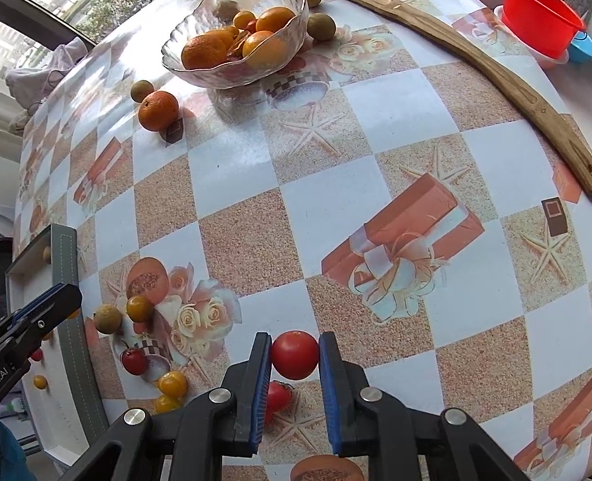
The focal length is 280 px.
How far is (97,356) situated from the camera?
215 mm

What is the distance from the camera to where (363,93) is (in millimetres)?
183

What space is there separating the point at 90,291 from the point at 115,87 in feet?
0.858

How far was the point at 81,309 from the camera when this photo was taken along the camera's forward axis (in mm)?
230

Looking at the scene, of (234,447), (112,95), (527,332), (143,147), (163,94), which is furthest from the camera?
(112,95)

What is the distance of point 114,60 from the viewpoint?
0.300 meters

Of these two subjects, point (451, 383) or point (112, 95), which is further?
point (112, 95)

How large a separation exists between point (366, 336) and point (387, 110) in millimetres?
150

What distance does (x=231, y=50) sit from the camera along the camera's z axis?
0.196 m

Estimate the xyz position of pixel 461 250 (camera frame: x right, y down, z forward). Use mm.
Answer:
(99, 4, 149)

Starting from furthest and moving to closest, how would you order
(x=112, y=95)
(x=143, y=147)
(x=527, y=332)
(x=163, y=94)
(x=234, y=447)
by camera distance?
(x=112, y=95), (x=143, y=147), (x=163, y=94), (x=527, y=332), (x=234, y=447)

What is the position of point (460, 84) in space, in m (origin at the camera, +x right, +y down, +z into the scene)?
(0.123, -0.122, 0.163)

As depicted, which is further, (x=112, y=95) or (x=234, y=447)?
(x=112, y=95)

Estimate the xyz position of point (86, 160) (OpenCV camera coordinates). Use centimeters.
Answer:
(-25.3, -10.5, 26.5)

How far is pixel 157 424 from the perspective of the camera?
0.058m

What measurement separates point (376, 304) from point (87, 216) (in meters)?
0.295

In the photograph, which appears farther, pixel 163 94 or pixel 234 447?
pixel 163 94

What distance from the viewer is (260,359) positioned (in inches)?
3.54

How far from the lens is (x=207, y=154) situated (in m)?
0.208

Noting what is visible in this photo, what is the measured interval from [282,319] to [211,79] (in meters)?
0.179

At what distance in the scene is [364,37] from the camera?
0.626 feet

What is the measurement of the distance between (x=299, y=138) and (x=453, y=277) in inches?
5.33

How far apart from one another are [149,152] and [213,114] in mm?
72
